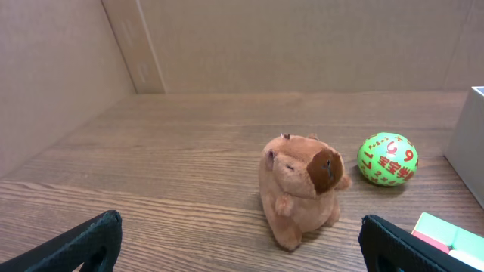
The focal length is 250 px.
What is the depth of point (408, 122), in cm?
42.8
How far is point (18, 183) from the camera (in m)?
0.41
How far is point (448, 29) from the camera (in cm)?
45.7
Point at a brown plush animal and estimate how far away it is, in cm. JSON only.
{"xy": [300, 186], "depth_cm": 21.5}
